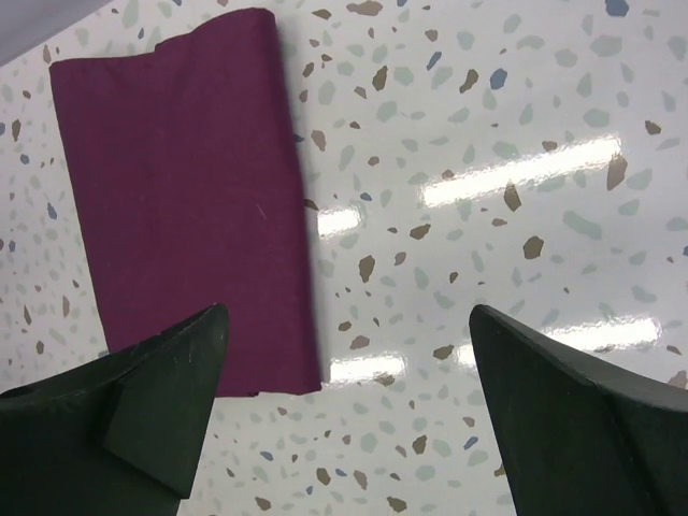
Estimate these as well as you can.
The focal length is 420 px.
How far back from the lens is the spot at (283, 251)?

14.9 in

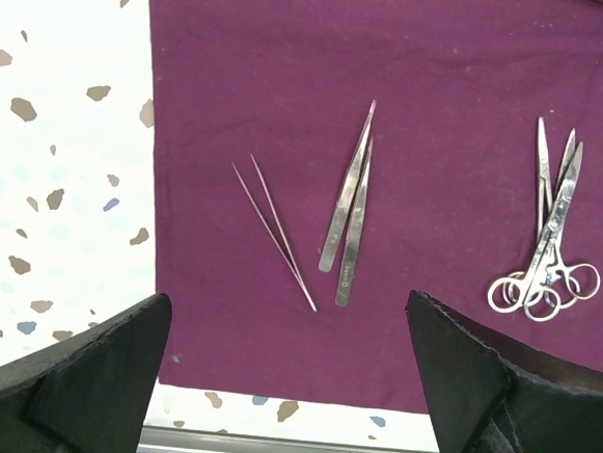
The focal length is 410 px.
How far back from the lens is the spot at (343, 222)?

12.1 in

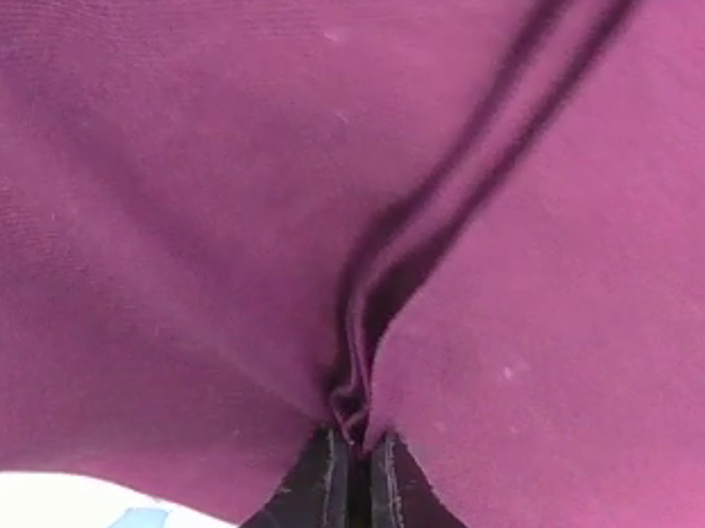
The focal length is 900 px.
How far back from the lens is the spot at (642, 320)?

5.3 in

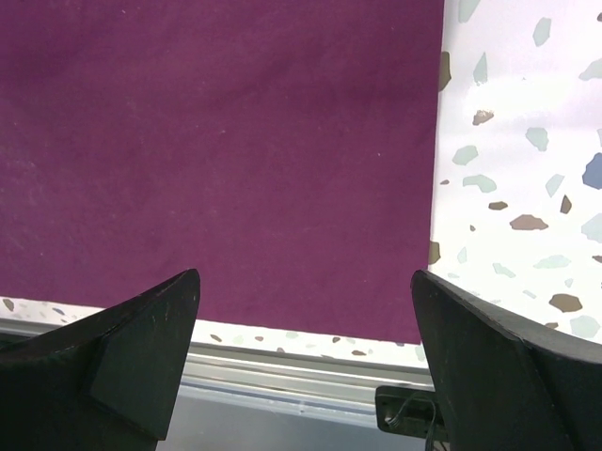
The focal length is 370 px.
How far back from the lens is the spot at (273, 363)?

15.0 in

